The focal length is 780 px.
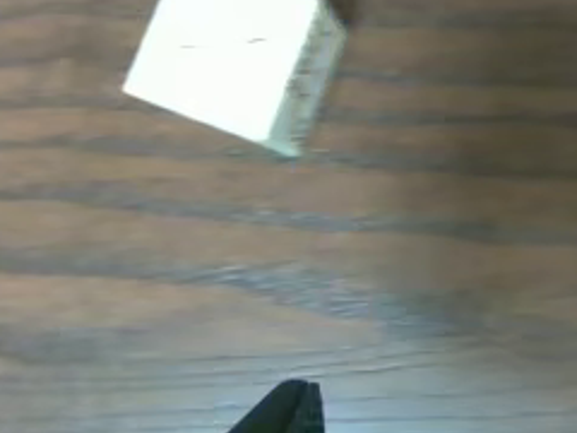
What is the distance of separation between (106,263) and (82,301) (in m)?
0.010

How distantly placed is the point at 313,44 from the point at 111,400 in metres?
0.092

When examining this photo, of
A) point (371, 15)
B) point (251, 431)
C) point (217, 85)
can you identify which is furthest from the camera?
point (371, 15)

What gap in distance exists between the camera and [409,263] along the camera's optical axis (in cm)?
17.3

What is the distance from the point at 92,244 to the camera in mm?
191

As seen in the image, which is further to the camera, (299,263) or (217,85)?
(299,263)

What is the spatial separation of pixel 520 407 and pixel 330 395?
4.1 cm

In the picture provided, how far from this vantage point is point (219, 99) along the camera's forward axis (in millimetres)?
153

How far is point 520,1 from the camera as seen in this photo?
0.169 metres

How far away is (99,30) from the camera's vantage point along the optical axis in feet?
0.635

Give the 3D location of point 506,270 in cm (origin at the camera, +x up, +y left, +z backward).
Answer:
(-1.2, -4.8, -16.7)

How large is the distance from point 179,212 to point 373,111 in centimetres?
5.0

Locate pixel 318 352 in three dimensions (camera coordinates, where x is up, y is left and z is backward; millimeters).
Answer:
(-30, -7, -177)

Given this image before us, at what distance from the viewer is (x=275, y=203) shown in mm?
181

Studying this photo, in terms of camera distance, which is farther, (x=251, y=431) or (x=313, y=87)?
(x=313, y=87)

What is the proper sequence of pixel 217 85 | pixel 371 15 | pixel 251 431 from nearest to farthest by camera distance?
pixel 251 431
pixel 217 85
pixel 371 15

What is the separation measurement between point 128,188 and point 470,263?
0.261ft

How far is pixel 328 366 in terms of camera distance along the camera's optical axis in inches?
6.95

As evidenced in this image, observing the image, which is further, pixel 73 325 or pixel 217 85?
pixel 73 325

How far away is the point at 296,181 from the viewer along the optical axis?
18.0 cm

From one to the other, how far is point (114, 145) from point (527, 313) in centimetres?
10.2

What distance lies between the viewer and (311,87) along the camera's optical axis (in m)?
0.166

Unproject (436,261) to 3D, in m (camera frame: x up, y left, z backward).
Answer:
(-0.010, -0.033, -0.171)
